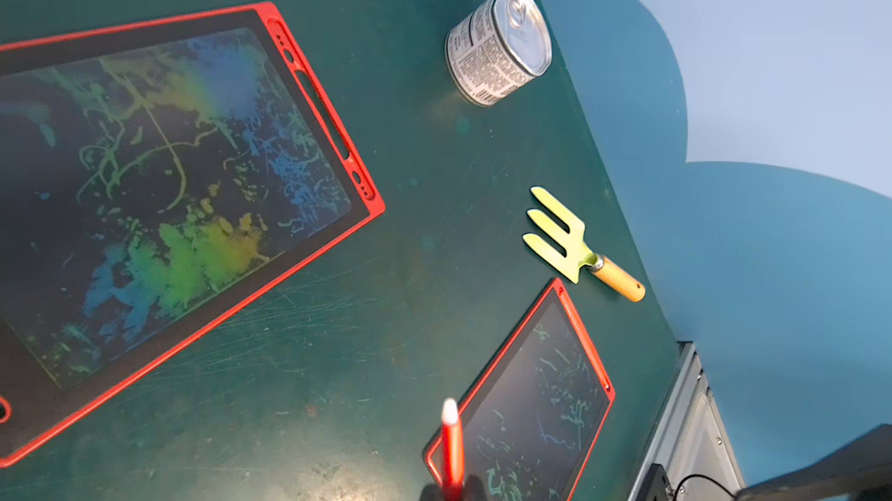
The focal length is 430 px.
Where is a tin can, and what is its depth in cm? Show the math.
Pixel: (498, 44)
Opposite edges: (451, 74), (542, 16)
Apparent span = √((542 - 451)² + (74 - 16)²) = 108 px
Actual span ≈ 9.2 cm
Distance = focal length · actual span / apparent span = 430 · 9.2 / 108 = 36.6 cm
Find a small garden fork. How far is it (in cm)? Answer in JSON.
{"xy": [573, 245], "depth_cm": 45.0}
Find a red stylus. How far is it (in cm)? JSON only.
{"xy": [451, 443], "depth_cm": 8.6}
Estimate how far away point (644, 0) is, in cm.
48.6
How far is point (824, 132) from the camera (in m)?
0.450
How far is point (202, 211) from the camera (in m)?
0.224
